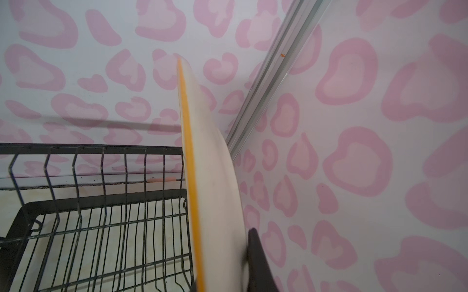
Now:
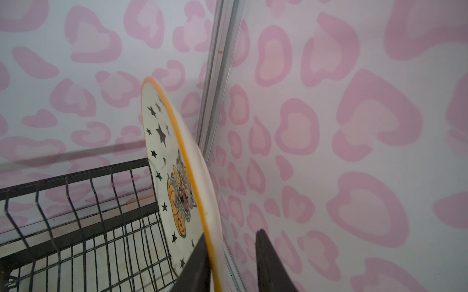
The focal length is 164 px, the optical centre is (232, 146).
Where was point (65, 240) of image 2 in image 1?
[88, 202]
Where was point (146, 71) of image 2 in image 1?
[201, 58]
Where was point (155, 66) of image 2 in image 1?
[211, 56]
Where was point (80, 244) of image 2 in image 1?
[99, 209]
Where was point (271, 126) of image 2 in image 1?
[322, 149]
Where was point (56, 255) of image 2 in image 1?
[77, 213]
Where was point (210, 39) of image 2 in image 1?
[273, 39]
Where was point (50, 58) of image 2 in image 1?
[117, 26]
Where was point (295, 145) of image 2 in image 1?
[349, 180]
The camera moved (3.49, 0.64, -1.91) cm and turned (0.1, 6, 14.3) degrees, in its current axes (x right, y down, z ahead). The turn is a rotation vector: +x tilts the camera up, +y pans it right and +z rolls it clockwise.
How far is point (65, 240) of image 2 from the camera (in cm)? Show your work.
Same point in image 1: (88, 202)
Lens distortion: small, but non-square pixels can throw off triangulation
Estimated depth ≈ 31.1 cm
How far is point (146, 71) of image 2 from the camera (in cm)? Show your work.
Same point in image 1: (201, 58)
Lens distortion: small, but non-square pixels can throw off triangulation
Estimated depth ≈ 27.0 cm
